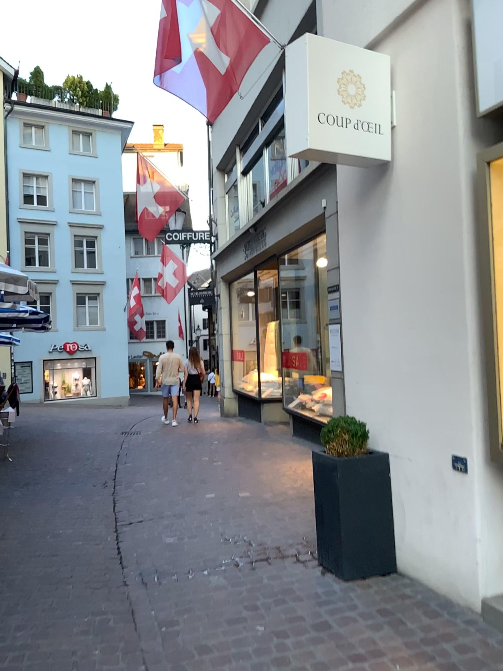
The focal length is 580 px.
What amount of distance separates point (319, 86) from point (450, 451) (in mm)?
2035

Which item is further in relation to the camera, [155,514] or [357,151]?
[155,514]

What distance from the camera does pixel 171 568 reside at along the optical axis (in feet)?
12.5

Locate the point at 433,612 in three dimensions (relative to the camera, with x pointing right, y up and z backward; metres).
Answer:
(0.91, -1.39, -2.97)

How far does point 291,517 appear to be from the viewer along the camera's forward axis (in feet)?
14.9

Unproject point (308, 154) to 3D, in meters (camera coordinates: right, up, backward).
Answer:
(0.31, 0.99, -3.16)

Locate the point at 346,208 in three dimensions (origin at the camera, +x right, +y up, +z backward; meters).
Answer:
(0.63, 0.84, -3.85)

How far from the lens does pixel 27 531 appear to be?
446 centimetres

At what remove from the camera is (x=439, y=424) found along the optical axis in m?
3.07

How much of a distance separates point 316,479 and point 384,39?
264cm

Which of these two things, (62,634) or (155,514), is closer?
(62,634)

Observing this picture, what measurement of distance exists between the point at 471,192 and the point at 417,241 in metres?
0.43

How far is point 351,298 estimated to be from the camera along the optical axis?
152 inches

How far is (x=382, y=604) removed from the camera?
10.2ft

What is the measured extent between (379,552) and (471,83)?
8.58 ft

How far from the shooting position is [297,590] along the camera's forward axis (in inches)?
132

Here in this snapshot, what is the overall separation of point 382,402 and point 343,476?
513mm

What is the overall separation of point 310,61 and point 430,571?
9.27 ft

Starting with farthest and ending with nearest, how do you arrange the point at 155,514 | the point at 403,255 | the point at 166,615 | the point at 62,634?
the point at 155,514 → the point at 403,255 → the point at 166,615 → the point at 62,634

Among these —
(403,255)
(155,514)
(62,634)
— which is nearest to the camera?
(62,634)

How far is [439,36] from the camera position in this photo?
2.95 meters

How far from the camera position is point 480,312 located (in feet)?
9.19
